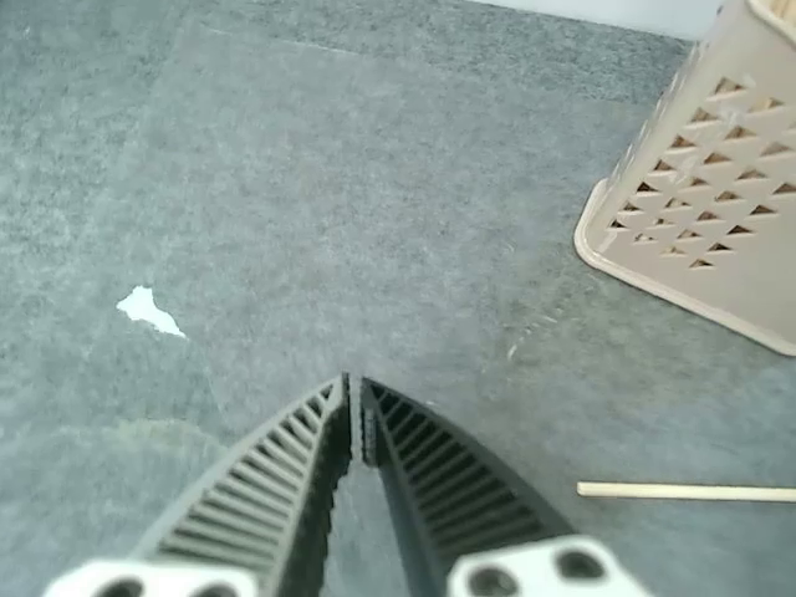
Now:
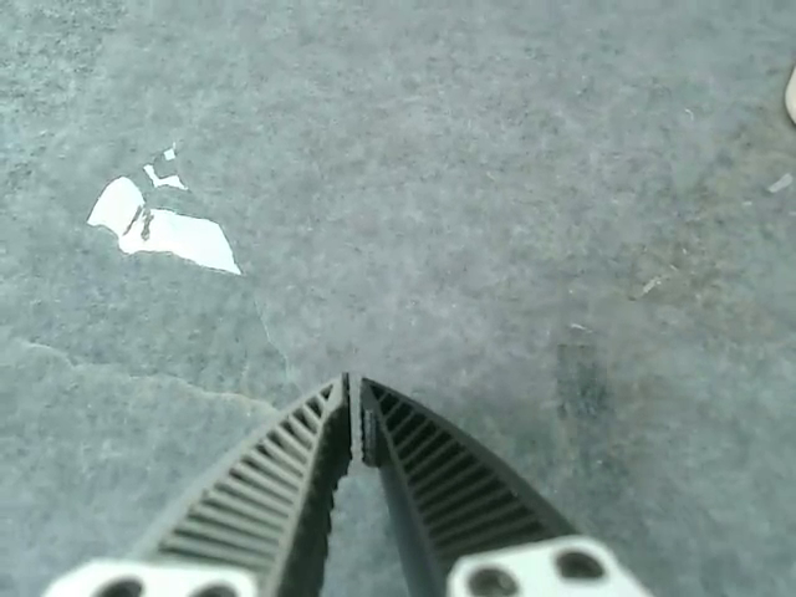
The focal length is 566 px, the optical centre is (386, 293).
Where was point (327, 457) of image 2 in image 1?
on the gripper
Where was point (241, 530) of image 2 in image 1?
on the gripper
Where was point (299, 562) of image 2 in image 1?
on the gripper
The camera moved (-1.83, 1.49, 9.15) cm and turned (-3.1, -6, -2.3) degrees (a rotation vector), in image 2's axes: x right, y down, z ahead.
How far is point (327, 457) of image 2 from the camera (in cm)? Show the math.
Match in image 1: it moves with the camera, so can't triangulate
Estimated depth ≈ 10.9 cm
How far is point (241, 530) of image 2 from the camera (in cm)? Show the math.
Match in image 1: it moves with the camera, so can't triangulate
Estimated depth ≈ 8.8 cm
